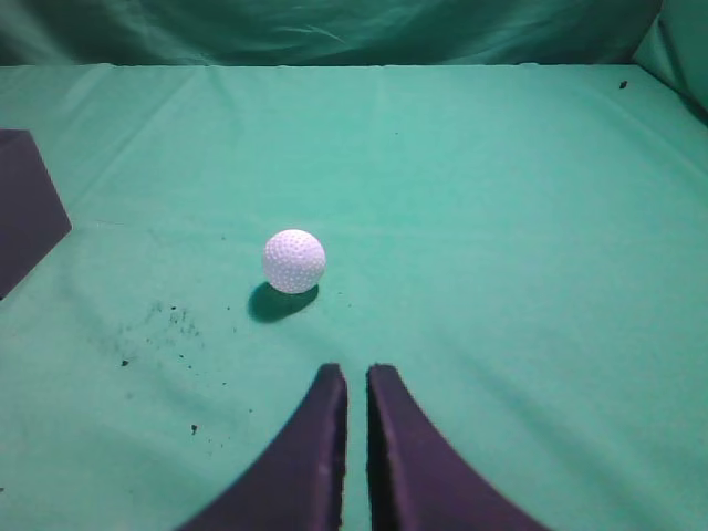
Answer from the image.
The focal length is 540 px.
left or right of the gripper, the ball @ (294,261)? left
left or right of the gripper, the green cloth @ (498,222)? right
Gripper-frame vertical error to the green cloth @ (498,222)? down 7.4 cm
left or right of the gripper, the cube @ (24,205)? left
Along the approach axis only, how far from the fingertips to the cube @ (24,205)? 24.8 cm
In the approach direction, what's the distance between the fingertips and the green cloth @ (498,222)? 26.1 cm
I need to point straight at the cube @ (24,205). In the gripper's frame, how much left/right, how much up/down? left 21.2 cm / down 5.3 cm
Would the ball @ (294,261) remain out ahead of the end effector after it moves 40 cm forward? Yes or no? no
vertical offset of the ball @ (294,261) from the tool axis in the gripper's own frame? down 6.6 cm
